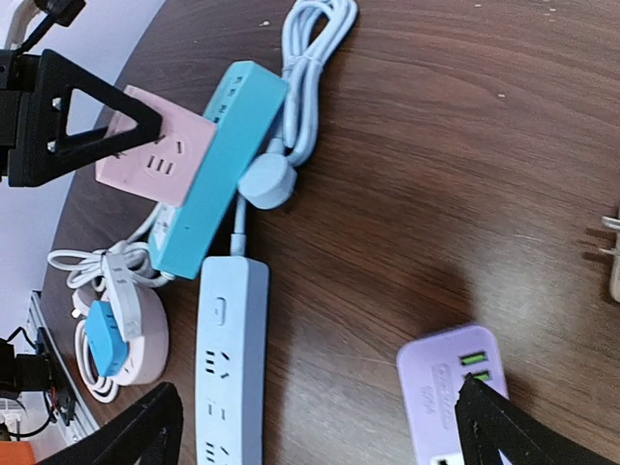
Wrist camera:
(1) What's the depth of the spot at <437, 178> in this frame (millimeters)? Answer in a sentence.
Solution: Along the camera's viewing axis, the spot at <437, 178> is 188 millimeters out.
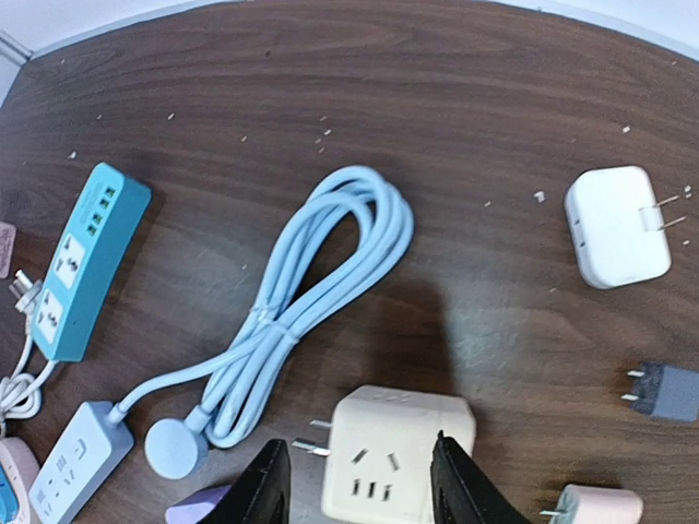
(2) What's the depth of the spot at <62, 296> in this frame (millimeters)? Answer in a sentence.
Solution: Along the camera's viewing axis, the spot at <62, 296> is 220 millimeters out.
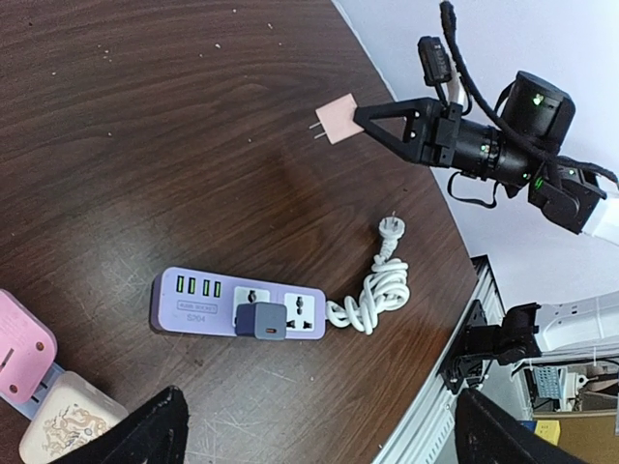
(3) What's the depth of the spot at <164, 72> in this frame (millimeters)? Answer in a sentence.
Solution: Along the camera's viewing axis, the spot at <164, 72> is 285 millimeters out.
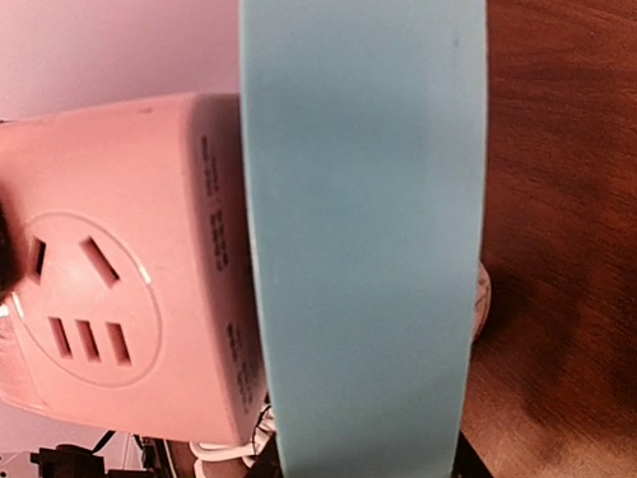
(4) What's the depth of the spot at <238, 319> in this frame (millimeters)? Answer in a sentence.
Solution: Along the camera's viewing axis, the spot at <238, 319> is 67 millimeters out.
